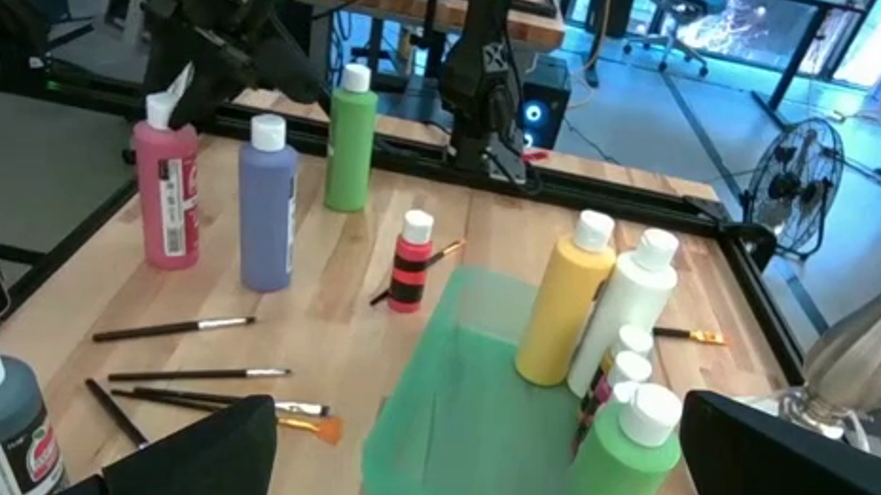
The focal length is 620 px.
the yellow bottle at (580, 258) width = 4.2 cm
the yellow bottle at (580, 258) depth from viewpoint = 47.4 cm
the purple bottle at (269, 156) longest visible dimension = 16.6 cm
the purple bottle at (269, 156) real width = 4.7 cm
